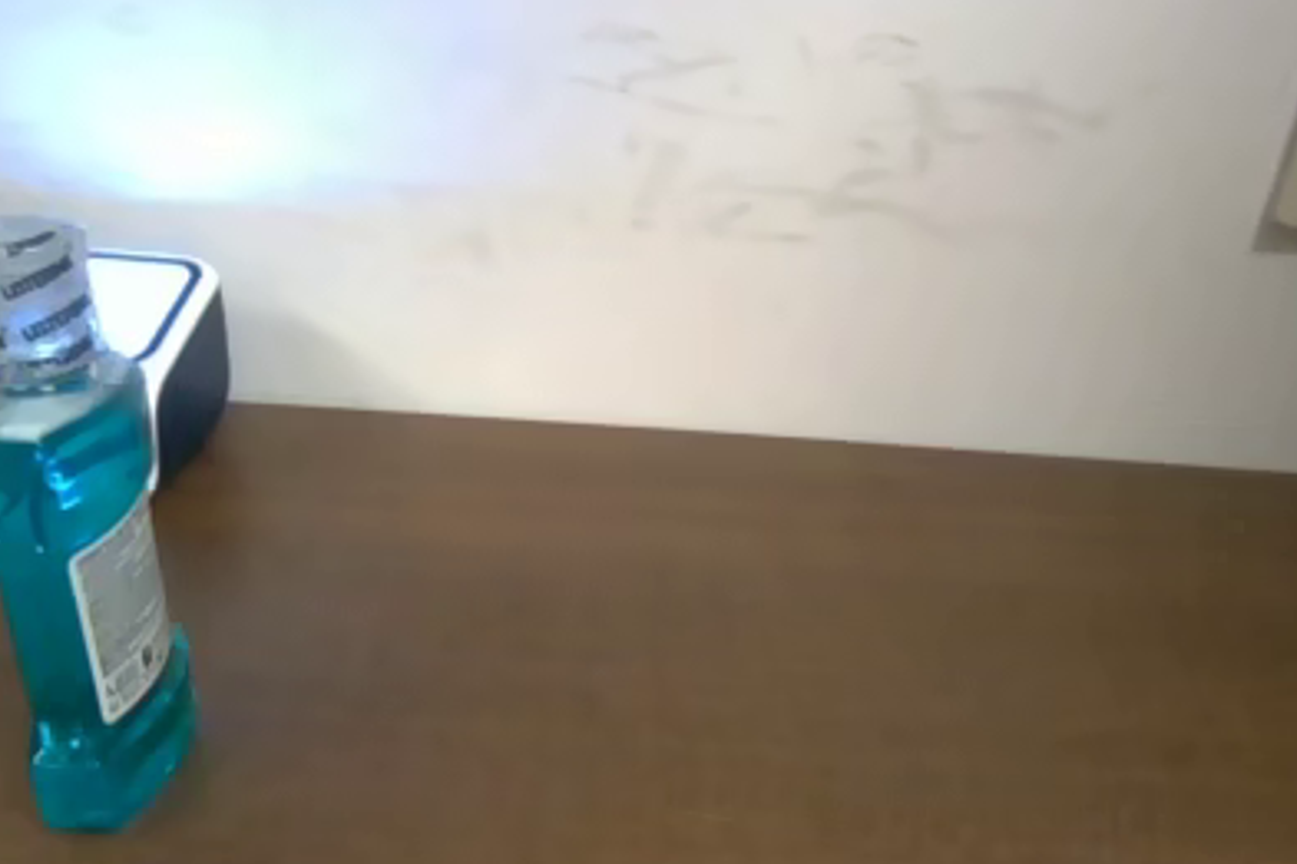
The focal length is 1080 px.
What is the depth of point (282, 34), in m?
0.54
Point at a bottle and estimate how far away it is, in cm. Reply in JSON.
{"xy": [54, 445], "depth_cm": 27.1}
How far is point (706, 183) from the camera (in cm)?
57.0
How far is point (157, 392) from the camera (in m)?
0.49
